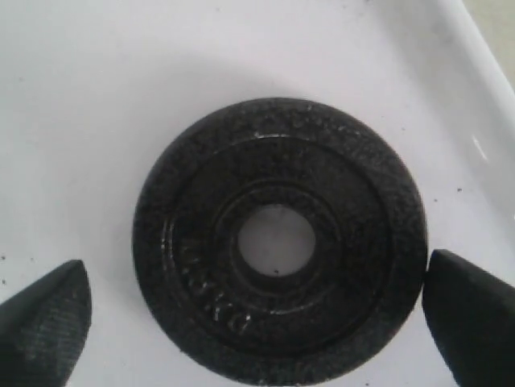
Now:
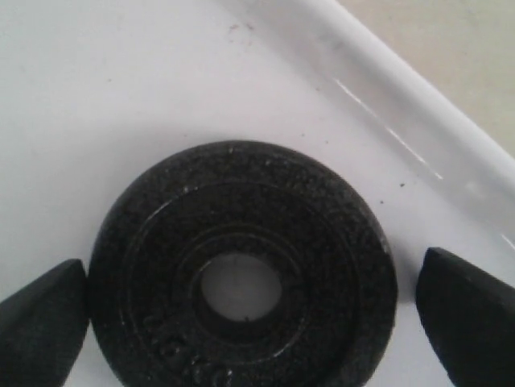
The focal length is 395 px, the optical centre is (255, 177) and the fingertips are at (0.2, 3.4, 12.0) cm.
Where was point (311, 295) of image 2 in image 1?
[343, 263]
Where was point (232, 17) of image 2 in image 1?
out of view
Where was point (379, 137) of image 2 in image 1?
[454, 140]
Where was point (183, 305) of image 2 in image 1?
[222, 243]
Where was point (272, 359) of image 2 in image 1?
[291, 313]
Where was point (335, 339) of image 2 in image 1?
[355, 309]
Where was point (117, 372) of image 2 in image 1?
[146, 292]
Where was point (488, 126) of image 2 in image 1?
out of view
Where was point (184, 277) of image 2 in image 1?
[231, 218]
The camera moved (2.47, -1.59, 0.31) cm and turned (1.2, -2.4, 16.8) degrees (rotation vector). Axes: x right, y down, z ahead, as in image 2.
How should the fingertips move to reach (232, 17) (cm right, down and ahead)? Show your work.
Match in image 1: out of view, so can't triangulate
Depth by eye ≈ 12.1 cm
Right of the camera = (x − centre x) × depth / focal length = (232 − 255) × 12.1 / 395 = -0.7 cm
Down from the camera = (y − centre y) × depth / focal length = (17 − 177) × 12.1 / 395 = -4.9 cm
From the fingertips = (right, down, depth) − fingertips = (-0.7, -4.9, 12.1) − (0.2, 3.4, 12.0) = (-0.9, -8.3, 0.1) cm
Between the fingers? no
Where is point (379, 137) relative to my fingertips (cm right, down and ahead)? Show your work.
Match in image 1: (454, 140)
Lens distortion: small
Corrected for the turn = (454, 140) rotated by (-1.2, 2.4, -16.8) degrees = (456, 88)
Disparity in x = 456 − 379 = 77 px
Pixels from centre = 456 − 255 = 201 px
Depth = (focal length × move right − pixels from centre × move ahead) / disparity = (395 × 2.47 − 201 × 0.31) / 77 = (975.65 − 62.31) / 77 = 913.34 / 77 = 11.9 cm
Right of the camera = (x − centre x) × depth / focal length = (379 − 255) × 11.9 / 395 = 3.7 cm
Down from the camera = (y − centre y) × depth / focal length = (137 − 177) × 11.9 / 395 = -1.2 cm
From the fingertips = (right, down, depth) − fingertips = (3.7, -1.2, 11.9) − (0.2, 3.4, 12.0) = (3.5, -4.6, -0.1) cm
Between the fingers? no
